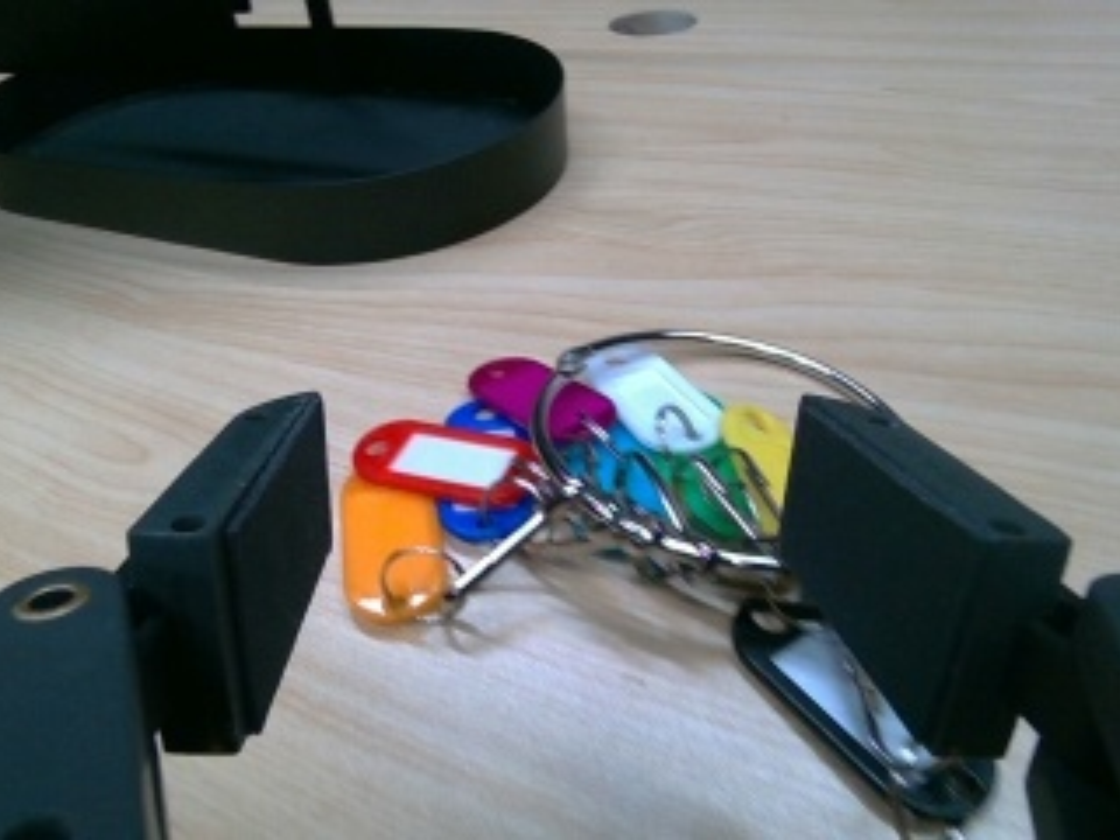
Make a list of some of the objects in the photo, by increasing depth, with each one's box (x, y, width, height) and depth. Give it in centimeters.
black key tag: [732, 598, 266, 228]; 13.8 cm
metal key ring: [378, 546, 88, 74]; 15.1 cm
orange key tag: [340, 476, 112, 147]; 15.7 cm
blue key tag: [564, 424, 101, 94]; 16.5 cm
blue key tag: [438, 399, 98, 143]; 16.6 cm
yellow key tag: [721, 406, 73, 98]; 17.0 cm
red key tag: [354, 420, 182, 88]; 17.4 cm
white key tag: [584, 350, 137, 105]; 18.4 cm
purple key tag: [469, 357, 147, 87]; 19.7 cm

